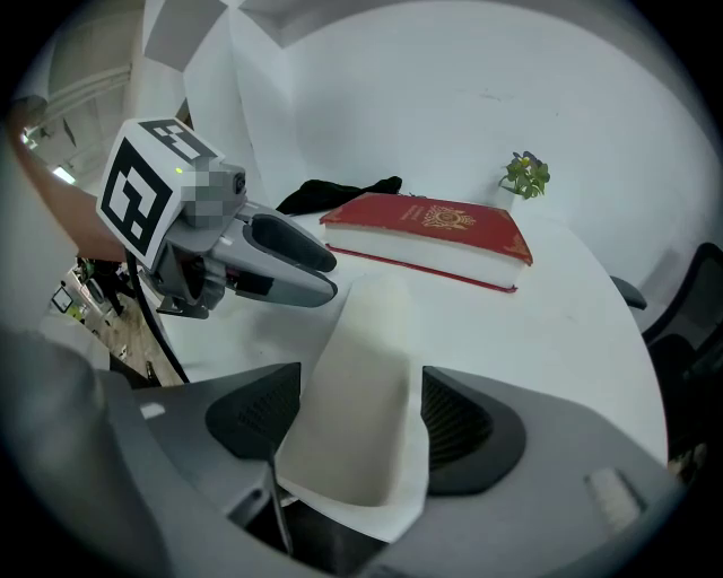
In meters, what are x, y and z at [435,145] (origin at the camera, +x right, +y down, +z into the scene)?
(0.189, -0.357, 0.338)

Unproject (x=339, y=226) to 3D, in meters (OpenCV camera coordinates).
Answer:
(-0.030, -0.083, 0.228)

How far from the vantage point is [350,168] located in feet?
1.529

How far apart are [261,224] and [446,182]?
1.529ft

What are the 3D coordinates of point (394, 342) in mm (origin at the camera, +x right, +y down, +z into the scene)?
(28, 47, 135)

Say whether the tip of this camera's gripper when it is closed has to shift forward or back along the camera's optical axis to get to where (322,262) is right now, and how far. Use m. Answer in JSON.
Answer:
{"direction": "forward", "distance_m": 0.075}

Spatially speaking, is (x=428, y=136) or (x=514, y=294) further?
(x=428, y=136)

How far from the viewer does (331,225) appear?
0.232m

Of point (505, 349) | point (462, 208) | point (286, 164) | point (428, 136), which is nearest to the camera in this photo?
point (505, 349)

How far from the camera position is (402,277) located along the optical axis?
204mm

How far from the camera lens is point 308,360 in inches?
5.42

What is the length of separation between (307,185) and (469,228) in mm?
448

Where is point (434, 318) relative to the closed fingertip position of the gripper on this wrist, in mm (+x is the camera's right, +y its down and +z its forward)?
(78, -21, 50)

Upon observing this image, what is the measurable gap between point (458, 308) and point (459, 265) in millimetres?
54

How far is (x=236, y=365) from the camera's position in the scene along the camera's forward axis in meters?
0.135

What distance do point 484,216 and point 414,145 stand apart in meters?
0.305

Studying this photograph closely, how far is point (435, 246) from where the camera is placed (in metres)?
0.183

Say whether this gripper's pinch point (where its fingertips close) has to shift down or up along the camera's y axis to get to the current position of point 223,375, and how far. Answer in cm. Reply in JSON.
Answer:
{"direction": "down", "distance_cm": 3.3}

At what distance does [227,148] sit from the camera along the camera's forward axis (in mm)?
292

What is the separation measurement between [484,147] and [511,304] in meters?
0.403

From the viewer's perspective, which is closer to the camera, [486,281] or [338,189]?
[486,281]

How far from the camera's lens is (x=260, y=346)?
0.494ft

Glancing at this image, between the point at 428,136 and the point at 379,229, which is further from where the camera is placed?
the point at 428,136

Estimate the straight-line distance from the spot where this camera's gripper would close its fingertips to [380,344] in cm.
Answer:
3.5

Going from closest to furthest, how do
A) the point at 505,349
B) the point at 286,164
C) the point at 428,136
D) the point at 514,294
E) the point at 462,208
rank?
the point at 505,349 < the point at 514,294 < the point at 462,208 < the point at 428,136 < the point at 286,164

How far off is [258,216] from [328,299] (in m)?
0.099

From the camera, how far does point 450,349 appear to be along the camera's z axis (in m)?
0.132
